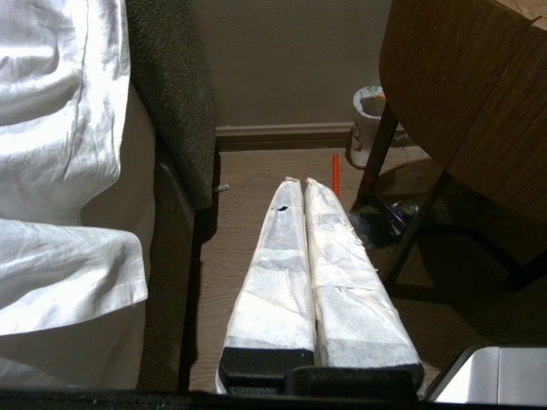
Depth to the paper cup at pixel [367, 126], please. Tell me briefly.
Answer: The camera sees the paper cup at pixel [367, 126] at a depth of 80.4 cm.
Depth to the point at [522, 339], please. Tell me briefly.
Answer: The camera sees the point at [522, 339] at a depth of 73.5 cm.
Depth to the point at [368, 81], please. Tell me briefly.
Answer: The camera sees the point at [368, 81] at a depth of 83.4 cm.
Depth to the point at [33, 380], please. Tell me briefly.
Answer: The camera sees the point at [33, 380] at a depth of 23.2 cm.
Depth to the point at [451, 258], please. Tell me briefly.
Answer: The camera sees the point at [451, 258] at a depth of 83.7 cm.
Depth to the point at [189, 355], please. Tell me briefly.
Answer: The camera sees the point at [189, 355] at a depth of 73.5 cm.
